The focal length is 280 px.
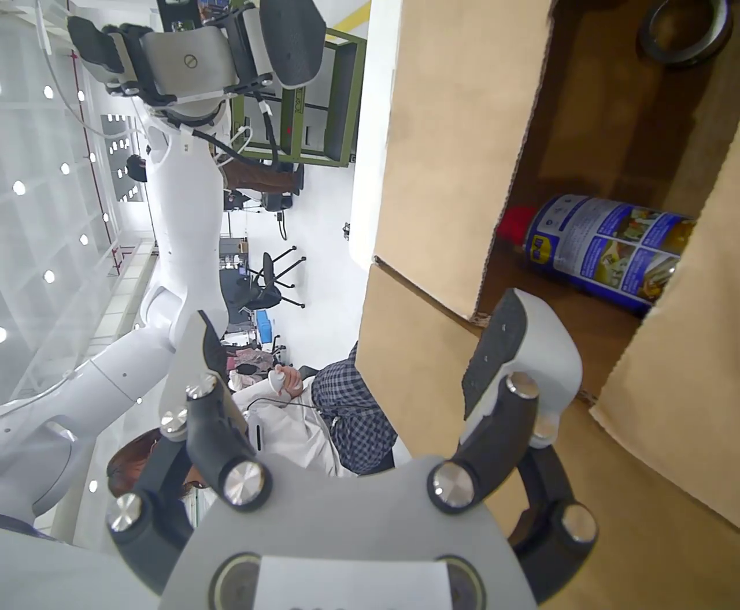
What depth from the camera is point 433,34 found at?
14.5cm

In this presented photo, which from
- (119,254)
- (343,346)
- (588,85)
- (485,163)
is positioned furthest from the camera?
(119,254)

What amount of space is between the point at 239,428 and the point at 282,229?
3669mm

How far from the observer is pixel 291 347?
3.801 m

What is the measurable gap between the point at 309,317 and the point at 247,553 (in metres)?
3.064

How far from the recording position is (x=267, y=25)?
175 mm

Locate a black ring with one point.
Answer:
[647, 31]

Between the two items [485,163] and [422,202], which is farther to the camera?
[422,202]

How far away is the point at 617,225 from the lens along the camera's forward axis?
159 millimetres

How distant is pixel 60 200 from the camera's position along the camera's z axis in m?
4.196

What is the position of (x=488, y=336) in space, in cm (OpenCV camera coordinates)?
(4.6, 1.5, 9.5)

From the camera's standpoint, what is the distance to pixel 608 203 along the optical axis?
0.172m

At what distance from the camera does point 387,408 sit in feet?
0.794

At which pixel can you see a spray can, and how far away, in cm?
[601, 255], 16.5 cm

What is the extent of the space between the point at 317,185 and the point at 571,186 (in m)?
2.575

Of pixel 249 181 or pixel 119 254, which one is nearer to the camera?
pixel 249 181

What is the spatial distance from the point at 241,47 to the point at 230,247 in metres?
5.125

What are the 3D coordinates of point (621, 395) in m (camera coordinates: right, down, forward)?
(0.096, 0.037, 0.091)

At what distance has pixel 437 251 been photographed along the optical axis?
169mm
